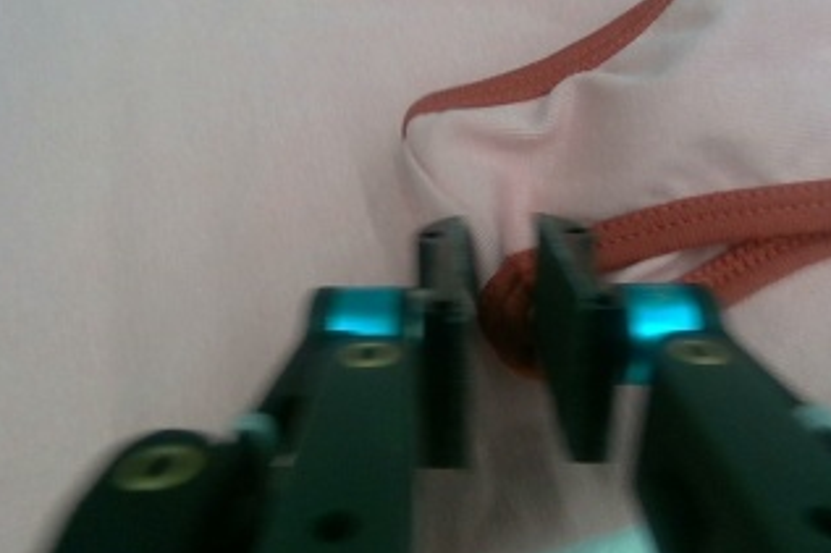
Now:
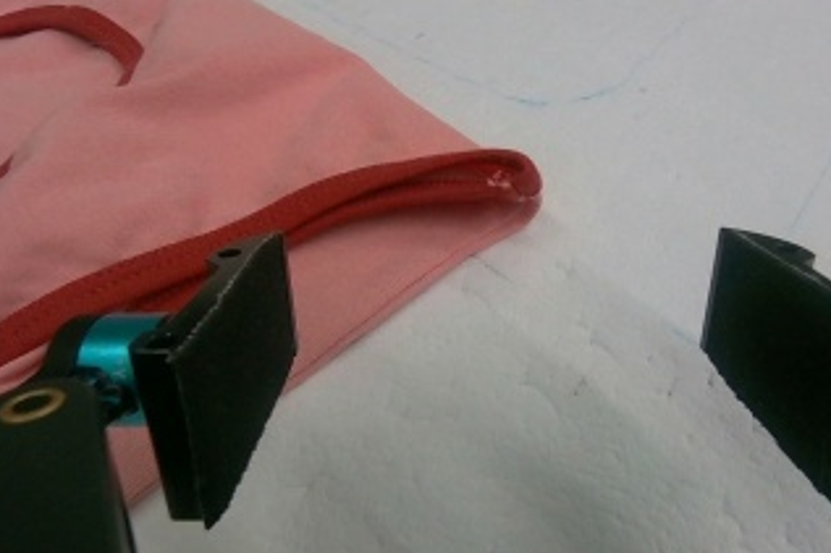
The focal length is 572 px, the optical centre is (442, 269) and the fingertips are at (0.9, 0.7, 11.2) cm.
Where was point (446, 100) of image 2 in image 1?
out of view
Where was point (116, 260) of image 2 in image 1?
[779, 181]
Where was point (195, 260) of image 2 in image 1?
out of view
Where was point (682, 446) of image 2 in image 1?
out of view
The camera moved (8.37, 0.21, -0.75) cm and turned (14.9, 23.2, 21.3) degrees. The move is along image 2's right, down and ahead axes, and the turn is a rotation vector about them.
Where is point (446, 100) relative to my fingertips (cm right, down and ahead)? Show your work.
Same point in image 1: out of view, so can't triangulate
Depth: about 19.6 cm
Right of the camera = (x - centre x) * depth / focal length = (446 - 442) * 19.6 / 572 = 0.1 cm
Down from the camera = (y - centre y) * depth / focal length = (100 - 269) * 19.6 / 572 = -5.8 cm
Offset = (right, down, depth) - fingertips = (0.1, -5.8, 19.6) - (0.9, 0.7, 11.2) = (-0.8, -6.5, 8.4) cm
Is that point where the fingertips would close? no
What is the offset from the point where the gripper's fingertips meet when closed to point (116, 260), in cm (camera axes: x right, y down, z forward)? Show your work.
Same point in image 1: (779, 181)
Lens distortion: small
With the camera's turn undone = (779, 181) rotated by (-14.9, -23.2, -21.3) degrees = (495, 271)
Disparity in x = 495 - 116 = 379 px
Pixels from centre = 495 - 442 = 53 px
Depth = (focal length * move right - pixels from centre * move ahead) / disparity = (572 * 8.37 - 53 * (-0.75)) / 379 = (4787.64 - (-39.75)) / 379 = 4827.39 / 379 = 12.7 cm
Right of the camera = (x - centre x) * depth / focal length = (116 - 442) * 12.7 / 572 = -7.2 cm
Down from the camera = (y - centre y) * depth / focal length = (260 - 269) * 12.7 / 572 = -0.2 cm
Offset = (right, down, depth) - fingertips = (-7.2, -0.2, 12.7) - (0.9, 0.7, 11.2) = (-8.1, -0.9, 1.5) cm
Is that point where the fingertips would close? no
